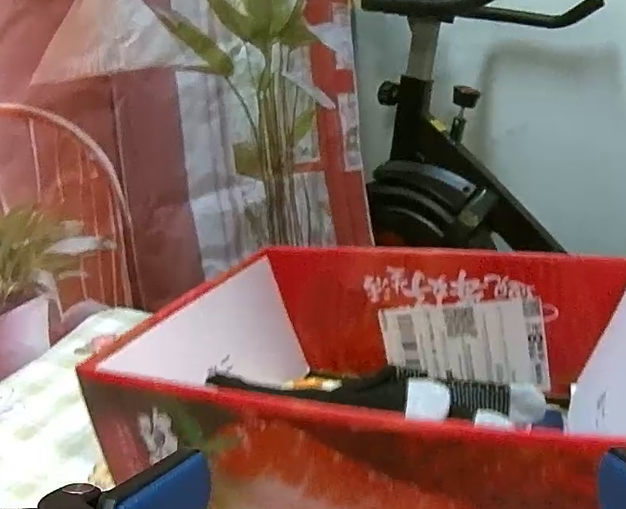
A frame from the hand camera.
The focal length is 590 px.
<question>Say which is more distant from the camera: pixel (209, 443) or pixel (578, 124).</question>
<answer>Pixel (578, 124) is deeper.</answer>
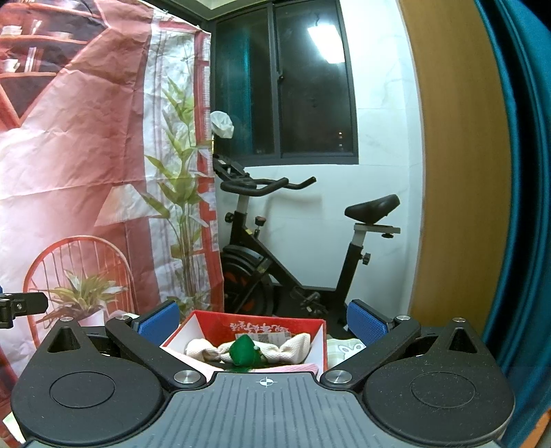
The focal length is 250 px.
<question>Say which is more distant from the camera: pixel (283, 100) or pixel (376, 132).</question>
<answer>Pixel (283, 100) is deeper.</answer>
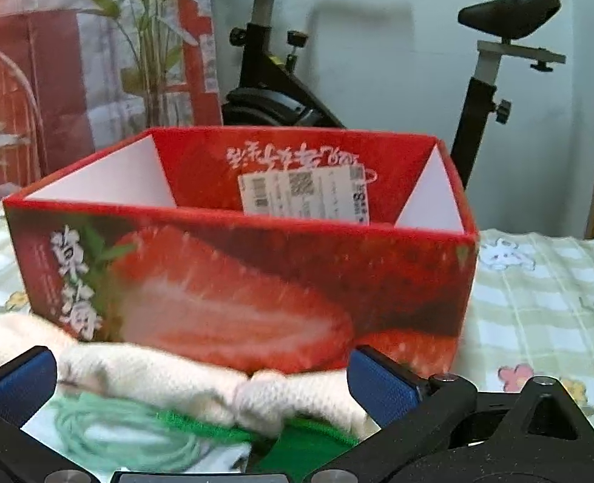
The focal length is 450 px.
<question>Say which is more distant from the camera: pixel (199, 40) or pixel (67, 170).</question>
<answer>Pixel (199, 40) is deeper.</answer>
